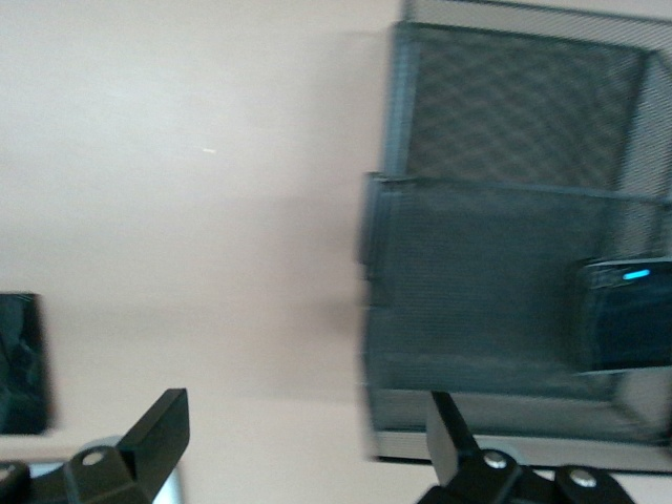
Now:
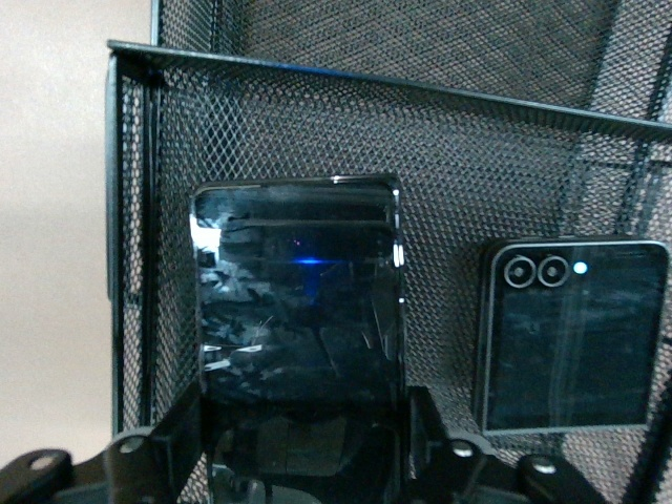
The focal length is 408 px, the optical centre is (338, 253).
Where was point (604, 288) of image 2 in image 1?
[652, 286]
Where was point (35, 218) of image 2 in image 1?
[244, 252]
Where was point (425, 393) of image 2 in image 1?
on the gripper
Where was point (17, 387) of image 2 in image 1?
[224, 371]
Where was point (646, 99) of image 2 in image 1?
[670, 158]
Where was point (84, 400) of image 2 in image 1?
[270, 379]
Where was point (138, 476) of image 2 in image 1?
on the gripper
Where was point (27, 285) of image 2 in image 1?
[236, 298]
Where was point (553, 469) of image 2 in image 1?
on the gripper
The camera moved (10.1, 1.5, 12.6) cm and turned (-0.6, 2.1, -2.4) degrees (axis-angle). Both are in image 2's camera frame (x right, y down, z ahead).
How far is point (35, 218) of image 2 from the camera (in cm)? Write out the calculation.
Same point in image 1: (244, 252)
Lens distortion: small
Corrected for the turn = (244, 252) rotated by (0.6, -2.1, 2.4) degrees = (228, 243)
Shift in x = 228 - 35 = 193 px
Pixels from centre = 228 - 338 = -110 px
Depth = (focal length * move right - pixels from centre * move ahead) / shift = (408 * 10.1 - (-110) * 12.6) / 193 = (4120.8 - (-1386)) / 193 = 5506.8 / 193 = 28.5 cm
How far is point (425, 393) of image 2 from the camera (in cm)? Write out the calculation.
Same point in image 1: it moves with the camera, so can't triangulate
Estimated depth ≈ 14.3 cm
